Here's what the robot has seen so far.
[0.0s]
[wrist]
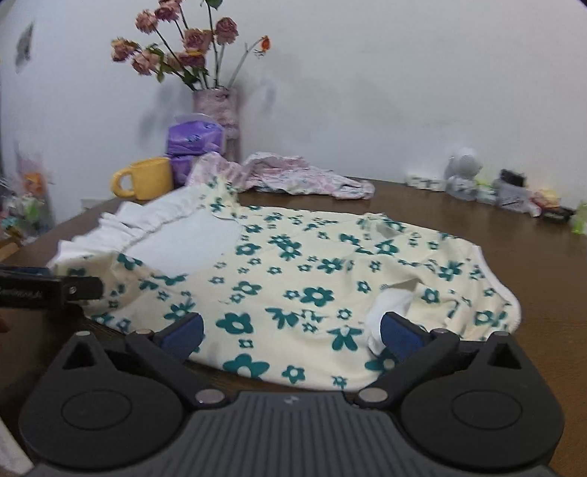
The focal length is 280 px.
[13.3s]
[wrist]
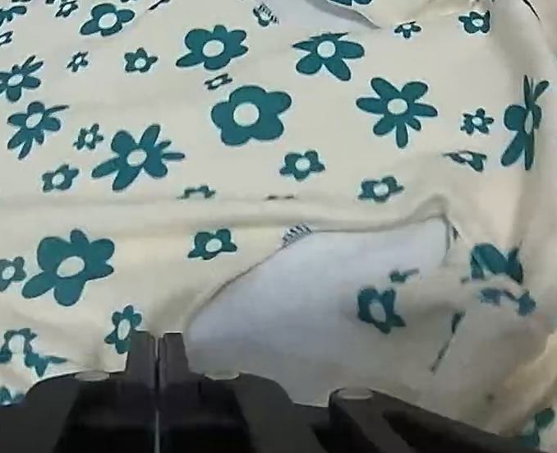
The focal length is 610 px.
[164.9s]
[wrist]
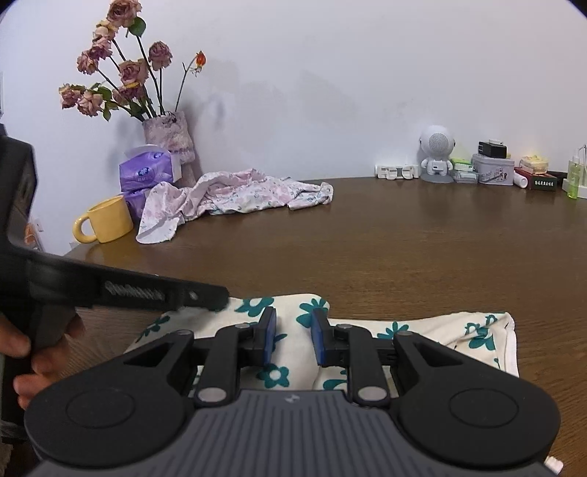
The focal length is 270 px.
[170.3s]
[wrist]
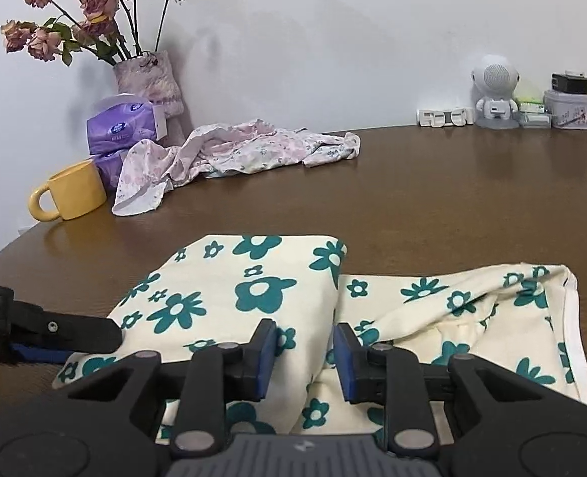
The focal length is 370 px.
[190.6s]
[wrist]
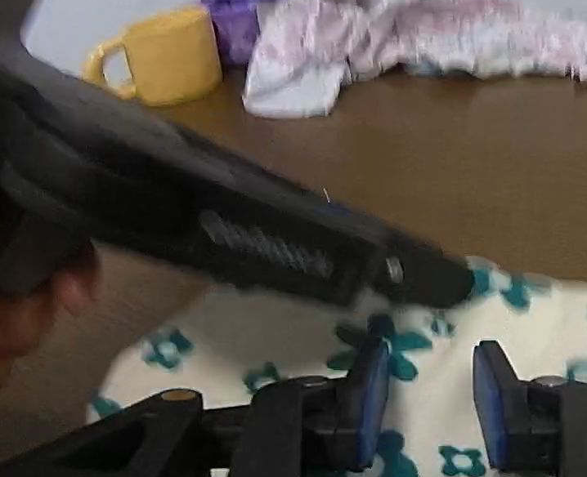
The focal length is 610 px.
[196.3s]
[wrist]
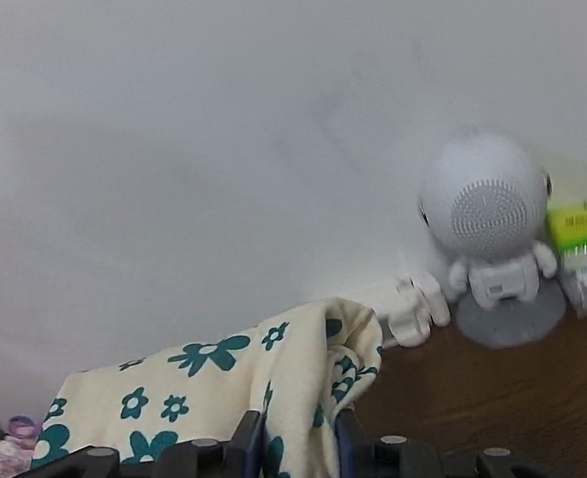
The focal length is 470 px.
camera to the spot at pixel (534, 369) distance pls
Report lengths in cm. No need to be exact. 27cm
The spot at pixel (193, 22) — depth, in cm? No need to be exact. 30cm
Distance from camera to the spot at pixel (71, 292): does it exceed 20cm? Yes
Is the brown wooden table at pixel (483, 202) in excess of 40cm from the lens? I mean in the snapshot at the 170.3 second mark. No
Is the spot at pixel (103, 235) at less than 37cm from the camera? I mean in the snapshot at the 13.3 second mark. Yes
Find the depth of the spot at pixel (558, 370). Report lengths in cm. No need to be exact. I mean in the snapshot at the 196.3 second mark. 26cm
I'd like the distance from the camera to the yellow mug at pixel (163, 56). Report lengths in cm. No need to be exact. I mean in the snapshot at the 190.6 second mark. 58cm
